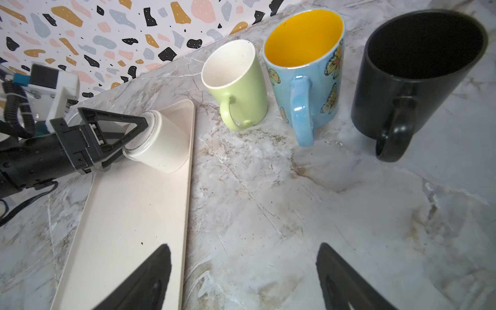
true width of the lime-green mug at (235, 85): 0.08 metres.
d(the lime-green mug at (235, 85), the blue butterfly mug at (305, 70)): 0.09 metres.
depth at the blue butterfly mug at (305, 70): 0.17 metres.
